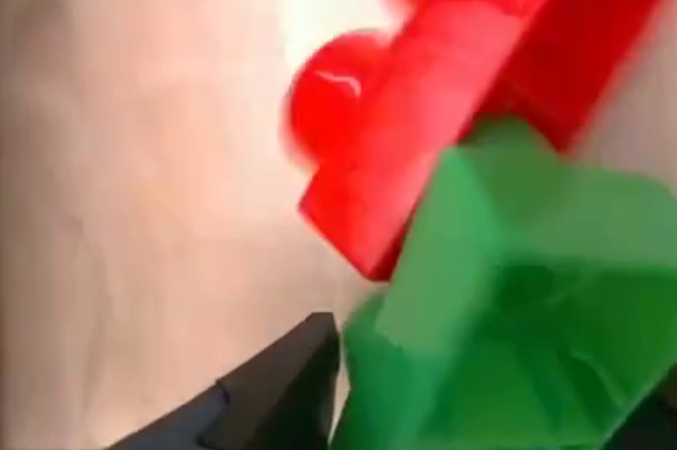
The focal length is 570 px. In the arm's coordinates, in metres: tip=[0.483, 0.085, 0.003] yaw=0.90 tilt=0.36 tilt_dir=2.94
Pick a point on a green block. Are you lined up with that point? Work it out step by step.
Green block: at (529, 349)
Going straight down, the gripper lands at: (446, 348)
Offset right in the image ≈ 0.014 m
Offset up in the image ≈ 0.008 m
Image right, in the arm's axes = (cos(yaw), sin(yaw)) = (cos(0.90), sin(0.90)) = (0.622, 0.783)
Image up, in the arm's axes = (-sin(yaw), cos(yaw)) = (-0.783, 0.622)
Move = offset right × image right + offset up × image up = 0.014 × (0.622, 0.783) + 0.008 × (-0.783, 0.622) = (0.002, 0.016) m
New position = tip + move = (0.483, 0.085) + (0.002, 0.016) = (0.485, 0.101) m
Distance to move = √(0.002² + 0.016²) = 0.016 m
Lined up (within 0.02 m)? 0.016 < 0.02, so yes
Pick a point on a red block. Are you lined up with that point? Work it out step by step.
Red block: at (477, 70)
Going straight down, the gripper lands at: (446, 348)
Offset right in the image ≈ 0.007 m
Offset up in the image ≈ 0.044 m
Image right, in the arm's axes = (cos(yaw), sin(yaw)) = (cos(0.90), sin(0.90)) = (0.622, 0.783)
Image up, in the arm's axes = (-sin(yaw), cos(yaw)) = (-0.783, 0.622)
Move = offset right × image right + offset up × image up = 0.007 × (0.622, 0.783) + 0.044 × (-0.783, 0.622) = (-0.030, 0.033) m
New position = tip + move = (0.483, 0.085) + (-0.030, 0.033) = (0.453, 0.118) m
Distance to move = √((-0.030)² + 0.033²) = 0.045 m
Lined up (within 0.02 m)? 0.045 ≥ 0.02, so no
